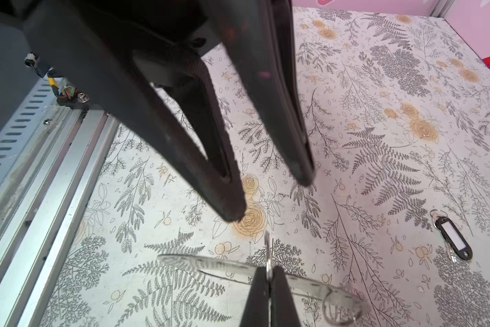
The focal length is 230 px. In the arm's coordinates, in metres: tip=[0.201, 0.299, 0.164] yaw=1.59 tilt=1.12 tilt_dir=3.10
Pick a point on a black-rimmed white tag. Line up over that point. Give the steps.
Black-rimmed white tag: at (452, 236)
Where the gripper would land: (246, 312)
Error right in the picture: about 0.243 m
Error up in the picture: about 0.071 m
Picture right, in the arm's axes = (cos(yaw), sin(yaw)) = (cos(1.59), sin(1.59)) = (-0.019, 1.000)
Picture up, in the arm's axes = (-sin(yaw), cos(yaw)) = (-1.000, -0.019)
Move = error right * picture right + error up * picture up = 0.243 * (-0.019, 1.000) + 0.071 * (-1.000, -0.019) = (-0.076, 0.242) m
New position = tip + move = (0.201, 0.299) + (-0.076, 0.242) = (0.125, 0.541) m
Distance to move = sqrt((-0.076)^2 + 0.242^2) = 0.254 m
Lined up before moving (within 0.02 m)? 0.254 >= 0.02, so no
